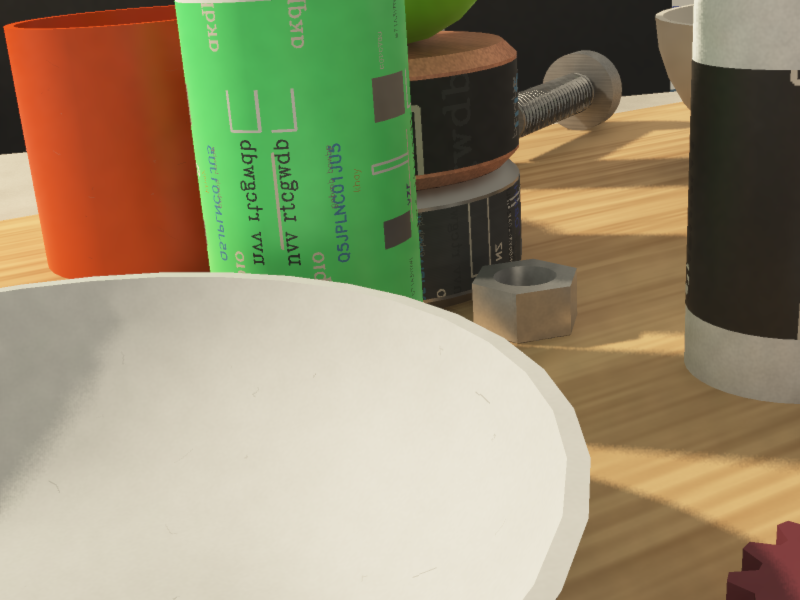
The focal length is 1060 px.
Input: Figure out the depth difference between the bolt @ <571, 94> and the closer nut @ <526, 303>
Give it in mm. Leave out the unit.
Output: 229
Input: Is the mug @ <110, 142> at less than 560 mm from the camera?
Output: yep
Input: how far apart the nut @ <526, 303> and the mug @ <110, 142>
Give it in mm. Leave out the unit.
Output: 143
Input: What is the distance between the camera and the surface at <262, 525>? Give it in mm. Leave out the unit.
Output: 187
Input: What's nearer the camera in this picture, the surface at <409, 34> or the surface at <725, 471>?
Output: surface at <725, 471>
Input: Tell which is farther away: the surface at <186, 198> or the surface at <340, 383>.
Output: surface at <186, 198>
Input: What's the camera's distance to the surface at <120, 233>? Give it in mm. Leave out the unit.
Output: 335
